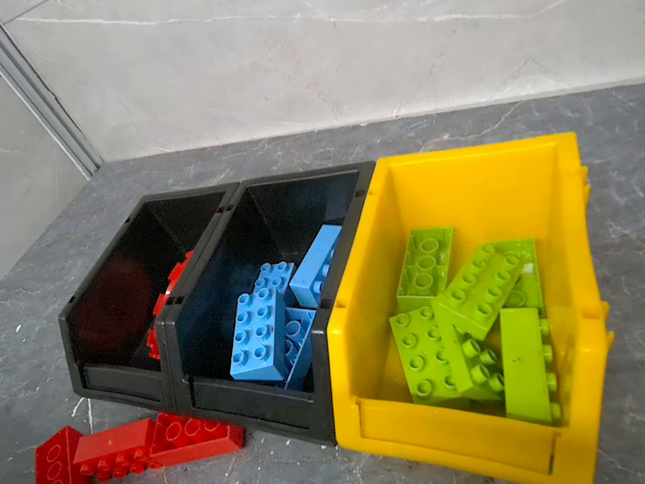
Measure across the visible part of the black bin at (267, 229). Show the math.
Physical span ≈ 17.9 cm
Opposite edges: (240, 424), (275, 176)
Span in pixels = √((275 − 240)² + (424 − 176)²) = 250 px
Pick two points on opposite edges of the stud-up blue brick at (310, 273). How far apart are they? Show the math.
Physical span ≈ 6.7 cm
Opposite edges: (301, 305), (324, 225)
Span in pixels = √((324 − 301)² + (305 − 225)²) = 83 px
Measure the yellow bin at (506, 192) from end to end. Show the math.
Physical span ≈ 18.1 cm
Opposite edges: (452, 467), (496, 144)
Span in pixels = √((496 − 452)² + (467 − 144)²) = 326 px
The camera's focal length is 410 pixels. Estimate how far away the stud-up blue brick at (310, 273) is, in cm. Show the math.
Depth = focal length × physical span ÷ span in pixels = 410 × 6.7 ÷ 83 = 33.1 cm
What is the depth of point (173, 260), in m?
0.433
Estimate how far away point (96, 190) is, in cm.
68.8
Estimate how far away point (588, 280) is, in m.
0.183
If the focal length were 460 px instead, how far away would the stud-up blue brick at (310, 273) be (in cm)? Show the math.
Depth = focal length × physical span ÷ span in pixels = 460 × 6.7 ÷ 83 = 37.1 cm
